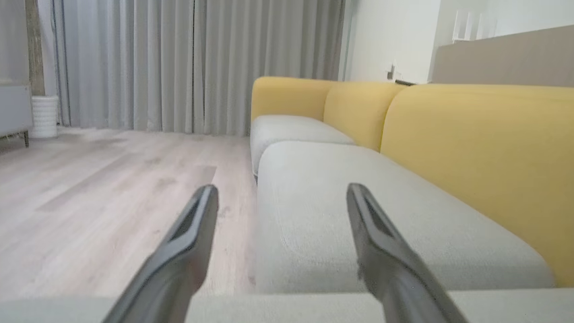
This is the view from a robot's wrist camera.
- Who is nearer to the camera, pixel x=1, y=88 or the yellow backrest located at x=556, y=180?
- The yellow backrest located at x=556, y=180
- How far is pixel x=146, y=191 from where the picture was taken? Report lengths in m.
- 1.74 m
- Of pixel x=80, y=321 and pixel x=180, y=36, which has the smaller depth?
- Pixel x=80, y=321
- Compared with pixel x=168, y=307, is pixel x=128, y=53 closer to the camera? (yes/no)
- No
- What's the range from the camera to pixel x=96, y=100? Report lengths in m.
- 3.37 m
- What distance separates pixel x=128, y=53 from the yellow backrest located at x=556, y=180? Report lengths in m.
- 3.60 m
